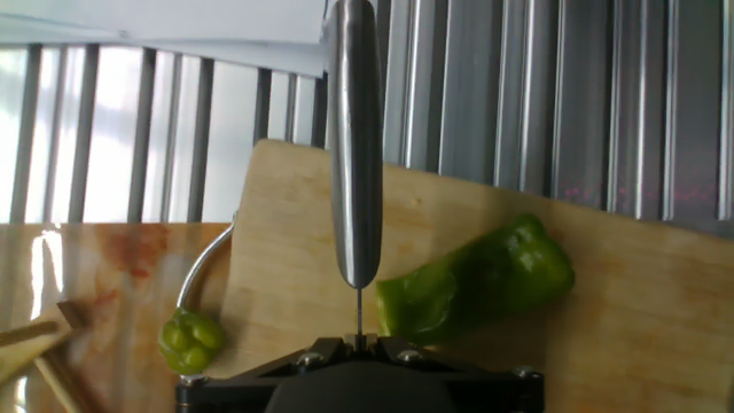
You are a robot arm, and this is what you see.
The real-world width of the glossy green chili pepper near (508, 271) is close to 0.04 metres.
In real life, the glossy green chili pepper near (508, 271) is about 0.11 metres long.
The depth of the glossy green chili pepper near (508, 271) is 0.30 metres.
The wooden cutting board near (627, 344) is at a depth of 0.33 metres.
